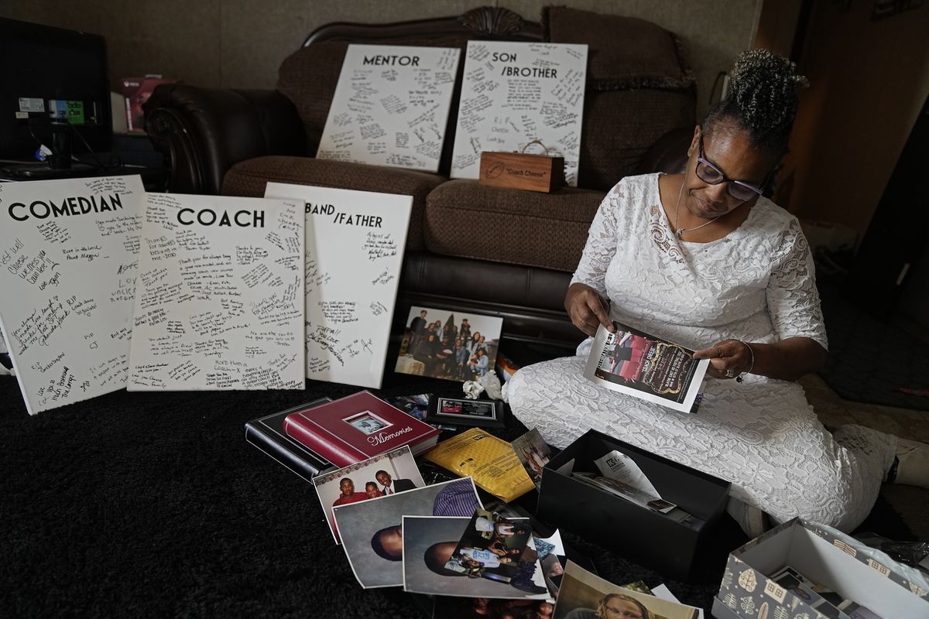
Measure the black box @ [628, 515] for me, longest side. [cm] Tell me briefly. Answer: Maybe 31 centimeters.
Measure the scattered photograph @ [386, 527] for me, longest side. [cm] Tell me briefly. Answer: Maybe 25 centimeters.
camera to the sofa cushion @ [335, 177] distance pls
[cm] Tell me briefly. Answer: Close to 214 centimeters.
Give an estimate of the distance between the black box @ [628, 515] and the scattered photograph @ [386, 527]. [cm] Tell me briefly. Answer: That's roughly 42 centimeters.
